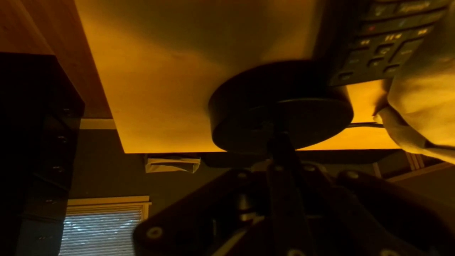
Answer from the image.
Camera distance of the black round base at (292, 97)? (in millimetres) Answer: 167
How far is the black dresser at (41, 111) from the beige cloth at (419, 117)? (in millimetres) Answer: 1696
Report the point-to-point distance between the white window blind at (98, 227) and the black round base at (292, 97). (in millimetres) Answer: 2326
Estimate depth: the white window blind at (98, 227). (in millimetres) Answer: 2071
